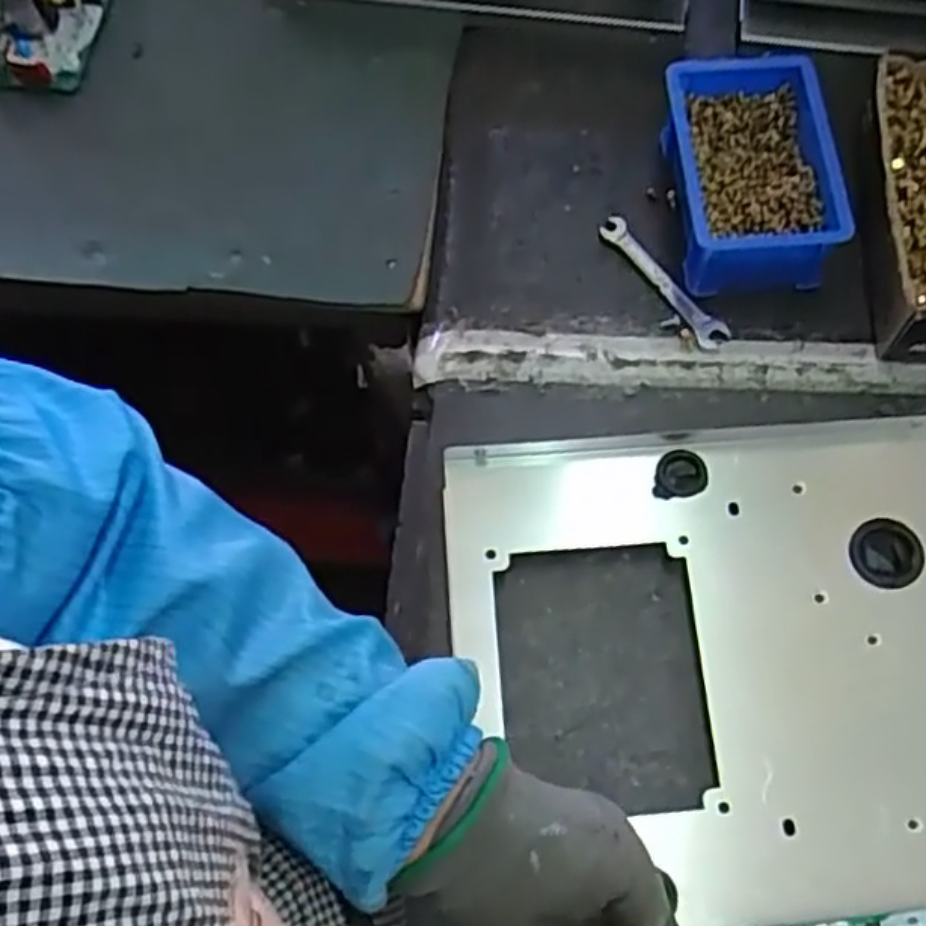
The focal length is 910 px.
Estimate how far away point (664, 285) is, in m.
0.602
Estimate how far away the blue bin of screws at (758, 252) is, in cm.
60.0
